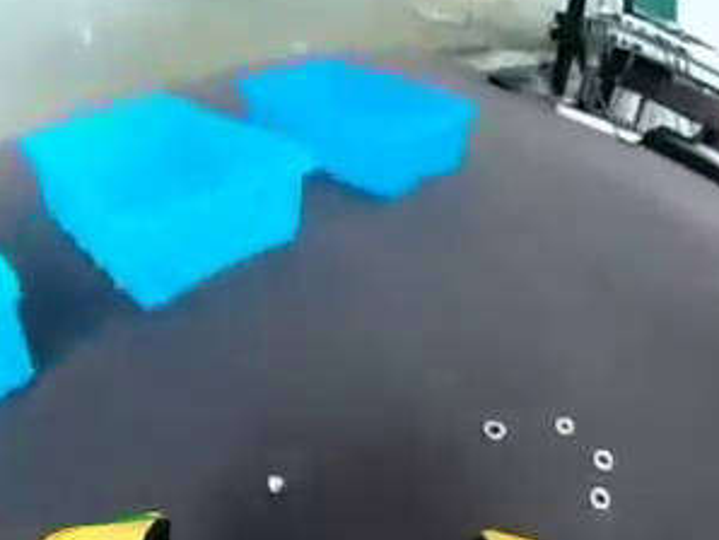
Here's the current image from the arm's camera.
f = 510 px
Estimate the distance from the camera to point (553, 210).
A: 17.5 cm
B: 38.3 cm
C: 83.8 cm
D: 183.7 cm
Answer: B
Are the camera and point (367, 374) less than 10 cm apart?
A: No
B: Yes
Answer: A
Tell me how far into the scene the dark table @ (380, 307) sits, measured from the camera.
A: 26.2 cm
B: 12.0 cm
Answer: A
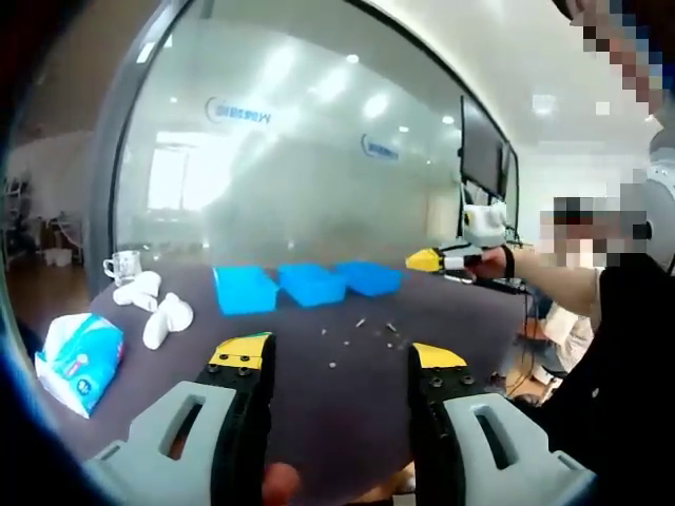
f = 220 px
Estimate the distance from the camera to point (431, 180).
A: 60.0 cm
B: 255.7 cm
C: 123.8 cm
D: 29.0 cm
Answer: C
Are the camera and point (483, 296) less than 90 cm apart?
A: No
B: Yes
Answer: B
Tell me how far into the scene point (216, 206) sits, measured from the camera.
A: 62.0 cm
B: 120.3 cm
Answer: A
